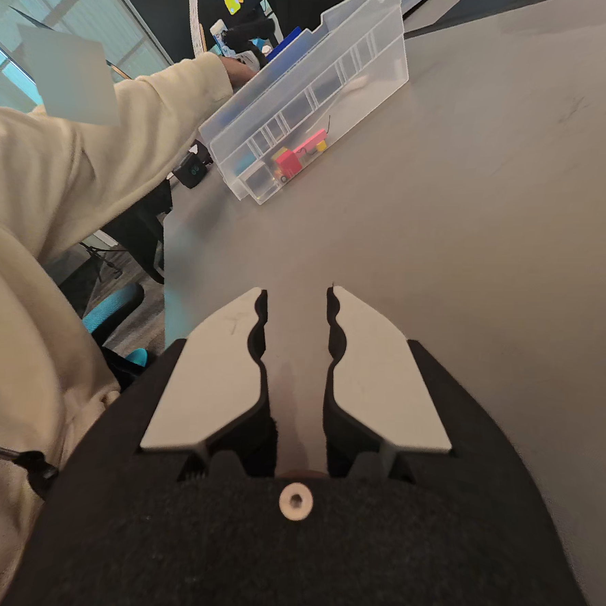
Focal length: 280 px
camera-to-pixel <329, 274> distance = 24 cm
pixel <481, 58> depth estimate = 32 cm
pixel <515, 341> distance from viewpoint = 14 cm
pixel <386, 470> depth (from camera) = 6 cm
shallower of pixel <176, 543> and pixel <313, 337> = pixel <176, 543>
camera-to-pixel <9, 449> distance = 22 cm
